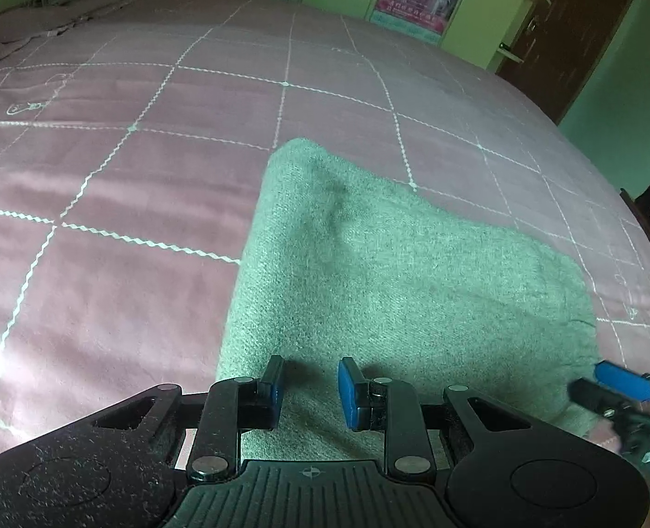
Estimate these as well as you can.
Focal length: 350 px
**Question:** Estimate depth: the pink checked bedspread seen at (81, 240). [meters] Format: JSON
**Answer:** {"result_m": 0.198}

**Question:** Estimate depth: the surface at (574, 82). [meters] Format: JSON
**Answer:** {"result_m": 1.963}

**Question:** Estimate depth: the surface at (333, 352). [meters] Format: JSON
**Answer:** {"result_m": 0.177}

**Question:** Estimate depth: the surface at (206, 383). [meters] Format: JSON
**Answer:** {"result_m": 0.170}

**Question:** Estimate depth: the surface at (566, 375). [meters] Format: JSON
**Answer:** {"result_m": 0.198}

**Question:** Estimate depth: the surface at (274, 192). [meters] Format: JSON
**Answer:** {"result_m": 0.233}

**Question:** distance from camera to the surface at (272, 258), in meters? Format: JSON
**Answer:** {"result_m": 0.200}

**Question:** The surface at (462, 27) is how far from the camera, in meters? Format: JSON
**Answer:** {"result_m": 1.422}

